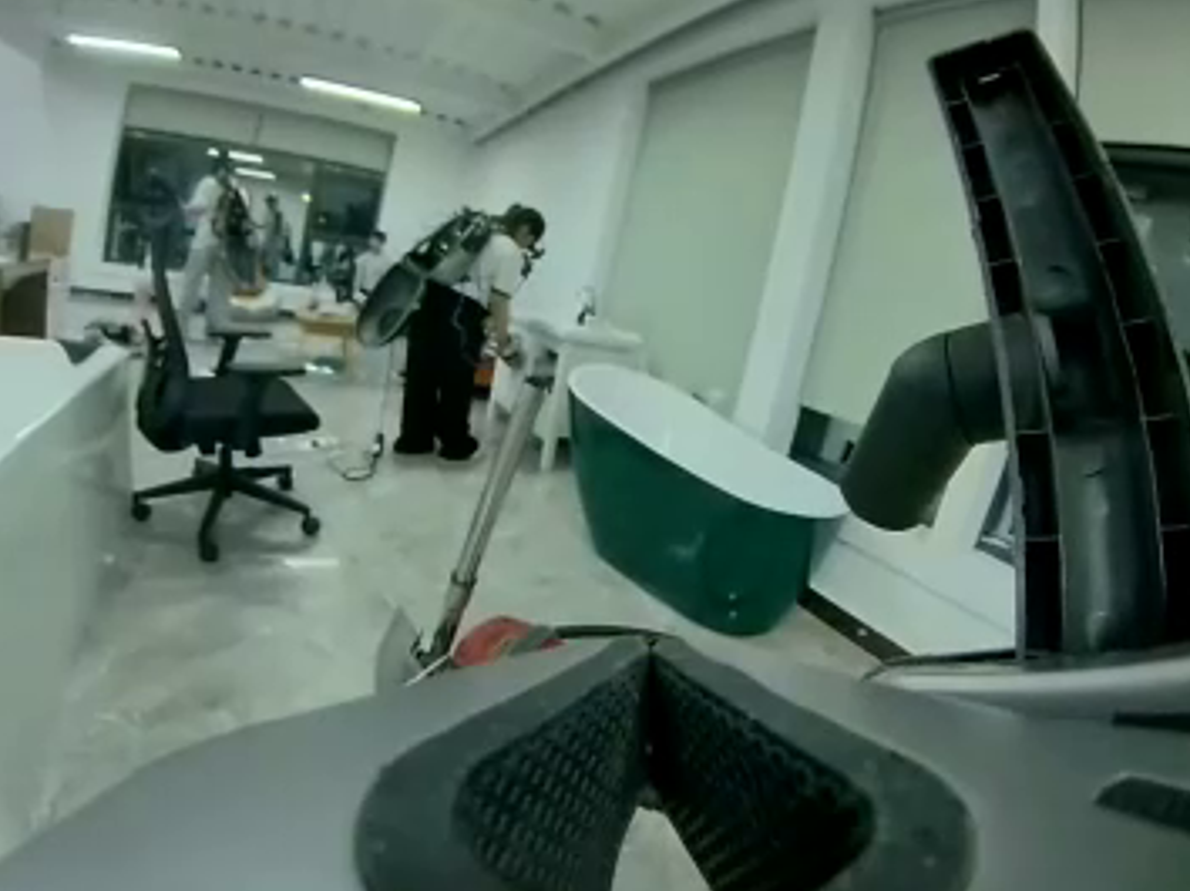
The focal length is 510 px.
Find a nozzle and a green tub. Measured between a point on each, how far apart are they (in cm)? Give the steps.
Nozzle: at (1077, 378), depth ≈ 11.8 cm
Green tub: at (704, 492), depth ≈ 152.5 cm
Offset across the image ≈ 33.6 cm
Depth offset = 152.5 - 11.8 = 140.7 cm
Total distance = √(offset across the image² + depth offset²) = √(33.6² + 140.7²) = 144.7 cm
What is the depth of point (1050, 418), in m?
0.117
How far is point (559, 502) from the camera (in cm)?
233.8
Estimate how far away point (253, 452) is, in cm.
151.3
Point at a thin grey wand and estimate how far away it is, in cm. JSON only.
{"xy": [475, 529], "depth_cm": 65.4}
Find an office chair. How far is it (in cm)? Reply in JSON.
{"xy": [216, 428], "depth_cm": 126.3}
